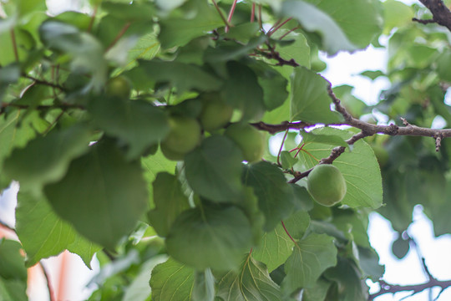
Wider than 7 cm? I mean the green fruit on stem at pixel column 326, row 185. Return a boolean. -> false
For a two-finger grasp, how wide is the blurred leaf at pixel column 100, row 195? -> approx. 7.3 cm
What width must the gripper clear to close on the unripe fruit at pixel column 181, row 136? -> approx. 3.6 cm
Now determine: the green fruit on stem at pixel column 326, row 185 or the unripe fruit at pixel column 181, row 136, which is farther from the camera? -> the green fruit on stem
